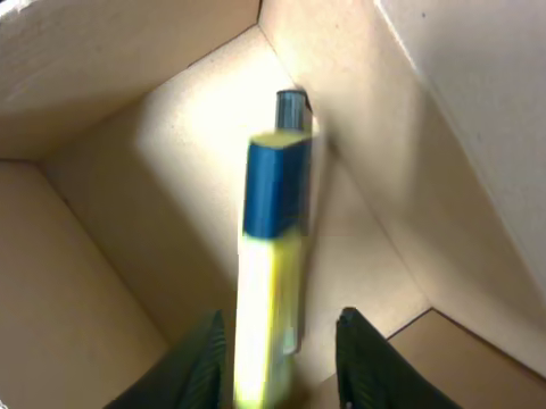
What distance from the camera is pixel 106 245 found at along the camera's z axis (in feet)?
0.609

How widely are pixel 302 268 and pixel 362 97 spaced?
0.099m

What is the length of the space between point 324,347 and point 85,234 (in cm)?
13.8

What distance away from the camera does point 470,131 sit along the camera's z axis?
10.5 centimetres

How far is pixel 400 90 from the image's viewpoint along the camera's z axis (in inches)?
4.38

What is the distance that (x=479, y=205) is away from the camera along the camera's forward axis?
0.113 metres

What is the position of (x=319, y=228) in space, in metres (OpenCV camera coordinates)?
(0.025, 0.013, 0.198)

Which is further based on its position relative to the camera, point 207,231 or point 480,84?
point 207,231

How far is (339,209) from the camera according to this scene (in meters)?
0.198

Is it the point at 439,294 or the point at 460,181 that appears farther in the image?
the point at 439,294

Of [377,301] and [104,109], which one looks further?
[377,301]

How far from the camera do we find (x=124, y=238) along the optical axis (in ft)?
0.612

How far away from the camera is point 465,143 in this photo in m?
0.105

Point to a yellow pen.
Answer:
(265, 273)

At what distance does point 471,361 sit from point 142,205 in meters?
0.170

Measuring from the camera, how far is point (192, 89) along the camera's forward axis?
0.184 meters

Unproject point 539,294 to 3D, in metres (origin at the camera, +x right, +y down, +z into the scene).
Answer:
(0.083, 0.028, 0.112)

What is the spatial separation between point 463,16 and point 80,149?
0.169m
